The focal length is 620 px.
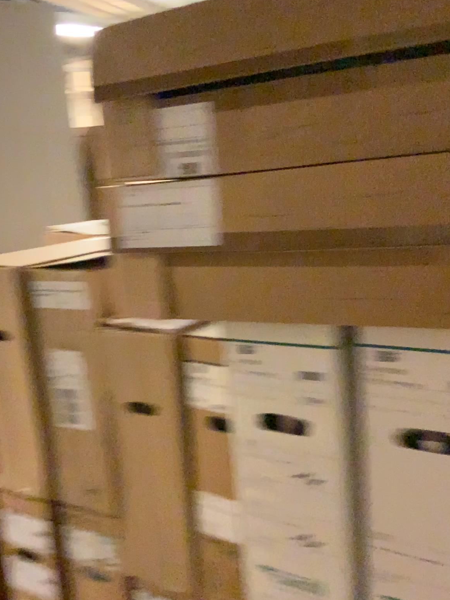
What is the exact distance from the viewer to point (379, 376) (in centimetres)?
90

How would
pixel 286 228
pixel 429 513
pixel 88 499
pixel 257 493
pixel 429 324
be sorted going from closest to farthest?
pixel 429 324 → pixel 286 228 → pixel 429 513 → pixel 257 493 → pixel 88 499

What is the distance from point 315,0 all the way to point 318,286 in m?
0.36

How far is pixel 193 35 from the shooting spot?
0.85 m

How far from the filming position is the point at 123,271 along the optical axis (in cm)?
126

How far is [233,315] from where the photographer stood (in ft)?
3.05

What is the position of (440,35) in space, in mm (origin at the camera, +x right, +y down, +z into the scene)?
(249, -305, 728)

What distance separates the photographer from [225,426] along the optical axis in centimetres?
129

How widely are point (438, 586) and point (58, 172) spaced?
3235 mm

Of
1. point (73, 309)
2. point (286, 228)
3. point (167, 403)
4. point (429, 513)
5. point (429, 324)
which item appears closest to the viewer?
point (429, 324)

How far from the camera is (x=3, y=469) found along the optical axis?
6.17ft

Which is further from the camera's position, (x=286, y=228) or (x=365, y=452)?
(x=365, y=452)

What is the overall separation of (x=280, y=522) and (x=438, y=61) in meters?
0.74

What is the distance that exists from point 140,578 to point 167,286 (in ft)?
3.05

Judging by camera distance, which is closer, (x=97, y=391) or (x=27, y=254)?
(x=97, y=391)

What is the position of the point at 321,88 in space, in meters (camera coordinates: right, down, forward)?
(0.12, -0.27, 0.80)

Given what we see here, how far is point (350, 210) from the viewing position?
0.80 meters

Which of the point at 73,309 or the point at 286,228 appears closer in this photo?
the point at 286,228

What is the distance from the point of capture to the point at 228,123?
87 centimetres

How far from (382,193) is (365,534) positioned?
1.74 feet

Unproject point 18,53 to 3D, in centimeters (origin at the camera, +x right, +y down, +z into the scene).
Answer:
(-117, -140, 351)

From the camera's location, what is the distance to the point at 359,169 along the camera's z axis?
80cm

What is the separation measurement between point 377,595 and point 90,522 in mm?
887
